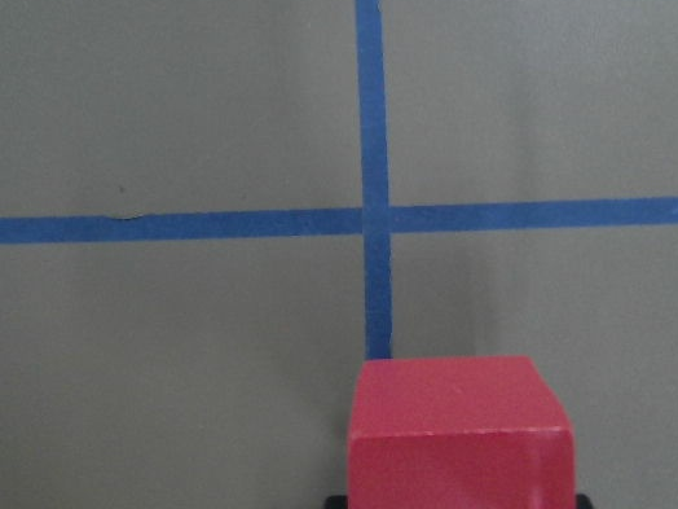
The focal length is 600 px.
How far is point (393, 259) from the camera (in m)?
0.223
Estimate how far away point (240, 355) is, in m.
0.222
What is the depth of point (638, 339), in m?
0.216
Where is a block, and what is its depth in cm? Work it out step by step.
Location: (449, 431)
Edges: (349, 432), (572, 432)
Span in pixels = 572 − 349 = 223 px
Real span ≈ 5.0 cm
Depth = focal length × real span ÷ span in pixels = 600 × 5.0 ÷ 223 = 13.5 cm
